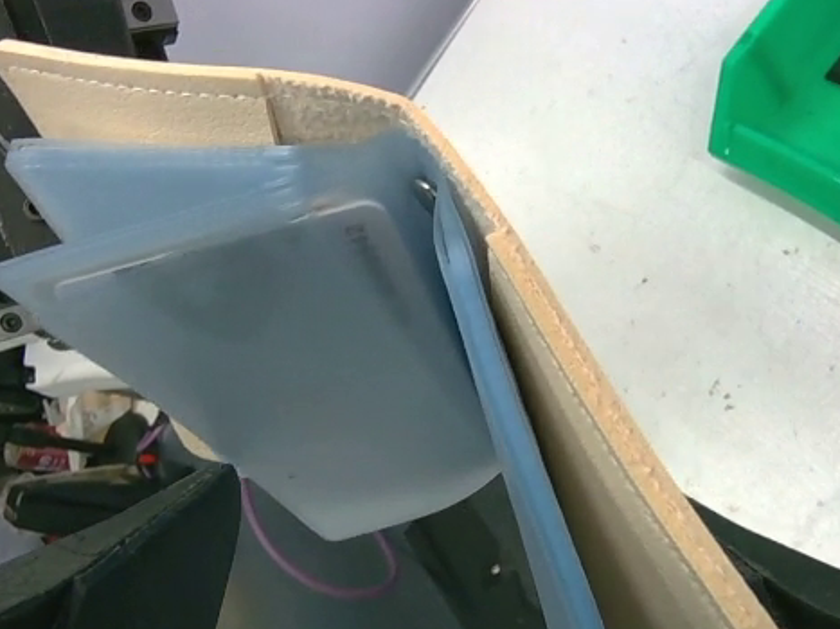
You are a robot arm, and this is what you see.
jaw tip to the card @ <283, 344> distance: 4 cm.
